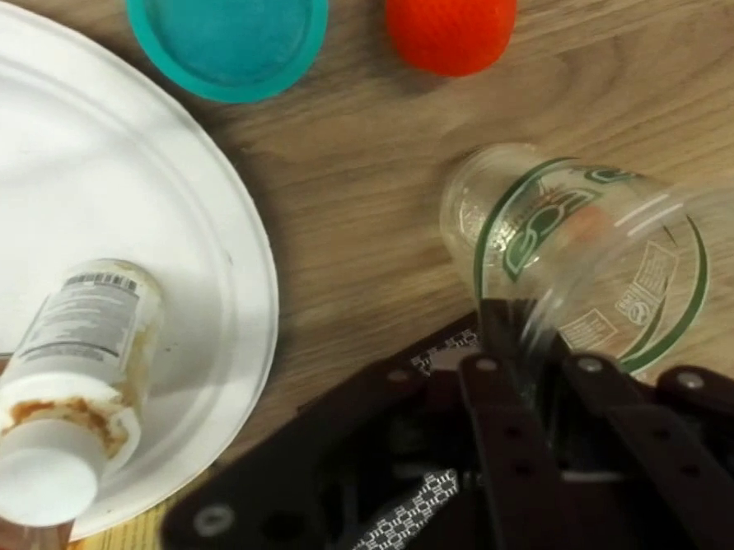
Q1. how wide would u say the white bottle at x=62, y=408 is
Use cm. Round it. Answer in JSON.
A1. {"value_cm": 4}

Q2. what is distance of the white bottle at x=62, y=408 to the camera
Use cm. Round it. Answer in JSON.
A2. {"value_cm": 17}

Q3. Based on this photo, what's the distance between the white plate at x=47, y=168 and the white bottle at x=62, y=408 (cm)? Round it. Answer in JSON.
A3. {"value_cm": 9}

